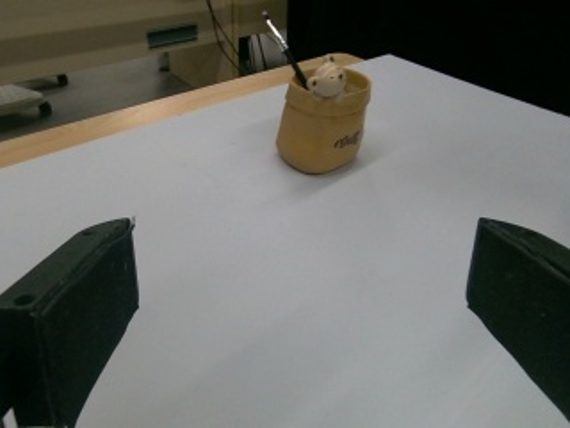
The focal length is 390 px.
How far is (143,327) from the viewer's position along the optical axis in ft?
0.76

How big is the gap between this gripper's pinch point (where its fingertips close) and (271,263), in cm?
17.0

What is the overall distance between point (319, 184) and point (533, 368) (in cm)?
28.6

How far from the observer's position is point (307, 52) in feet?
4.98

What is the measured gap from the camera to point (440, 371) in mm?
225

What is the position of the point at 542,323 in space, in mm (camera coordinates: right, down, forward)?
(49, 21, 77)

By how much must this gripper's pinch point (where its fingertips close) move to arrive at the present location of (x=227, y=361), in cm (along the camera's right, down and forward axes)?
(-3.6, 7.7, 10.6)

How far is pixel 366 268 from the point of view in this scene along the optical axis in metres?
0.28

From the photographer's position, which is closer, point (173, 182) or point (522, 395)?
point (522, 395)

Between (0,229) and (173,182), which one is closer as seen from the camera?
(0,229)

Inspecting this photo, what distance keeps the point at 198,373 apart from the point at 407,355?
0.12 m

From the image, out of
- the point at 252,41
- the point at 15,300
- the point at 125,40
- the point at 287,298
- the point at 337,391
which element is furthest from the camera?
the point at 252,41

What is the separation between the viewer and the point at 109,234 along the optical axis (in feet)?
0.27

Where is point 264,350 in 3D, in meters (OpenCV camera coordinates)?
(-0.012, 0.080, 0.227)

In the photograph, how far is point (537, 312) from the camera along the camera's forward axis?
0.256ft

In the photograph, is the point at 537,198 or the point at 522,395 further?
the point at 537,198

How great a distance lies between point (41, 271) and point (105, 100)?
1.99m

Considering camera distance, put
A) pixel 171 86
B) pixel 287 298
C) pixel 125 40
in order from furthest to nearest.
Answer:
pixel 171 86 → pixel 125 40 → pixel 287 298

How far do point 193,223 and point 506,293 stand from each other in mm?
252

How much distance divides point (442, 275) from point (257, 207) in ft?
0.50

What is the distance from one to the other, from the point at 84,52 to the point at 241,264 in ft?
4.47

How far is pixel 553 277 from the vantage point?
7.4 centimetres

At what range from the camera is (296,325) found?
0.24 metres

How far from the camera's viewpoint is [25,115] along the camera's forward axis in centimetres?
166.7

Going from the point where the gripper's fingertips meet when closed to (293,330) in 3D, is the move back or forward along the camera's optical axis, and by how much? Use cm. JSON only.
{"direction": "forward", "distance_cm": 12.5}

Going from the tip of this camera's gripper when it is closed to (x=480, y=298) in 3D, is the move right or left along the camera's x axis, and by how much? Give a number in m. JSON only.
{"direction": "right", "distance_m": 0.044}

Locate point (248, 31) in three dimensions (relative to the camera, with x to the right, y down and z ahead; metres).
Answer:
(-0.160, -0.794, 1.667)
